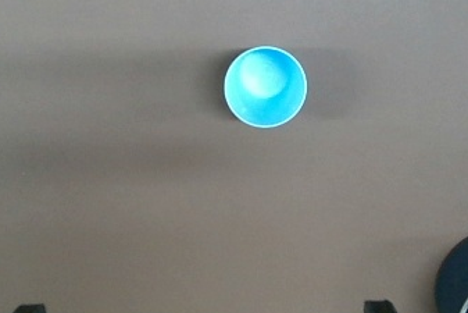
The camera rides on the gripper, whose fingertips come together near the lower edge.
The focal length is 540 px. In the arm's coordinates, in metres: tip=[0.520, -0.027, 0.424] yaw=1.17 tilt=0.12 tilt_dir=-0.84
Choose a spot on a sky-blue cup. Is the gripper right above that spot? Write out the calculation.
Sky-blue cup: pixel (264, 85)
Going straight down, the gripper lands at: (249, 82)
Offset right in the picture ≈ 0.016 m
Offset up in the picture ≈ -0.004 m
Picture right, in the arm's axes = (cos(yaw), sin(yaw)) = (cos(1.17), sin(1.17)) = (0.390, 0.921)
Picture up, in the arm's axes = (-sin(yaw), cos(yaw)) = (-0.921, 0.390)
Move = offset right × picture right + offset up × picture up = 0.016 × (0.390, 0.921) + (-0.004) × (-0.921, 0.390) = (0.010, 0.013) m
Goal = tip + move = (0.520, -0.027) + (0.010, 0.013) = (0.530, -0.014) m
Distance to move = √(0.010² + 0.013²) = 0.016 m
Lined up (within 0.02 m)? 0.016 < 0.02, so yes
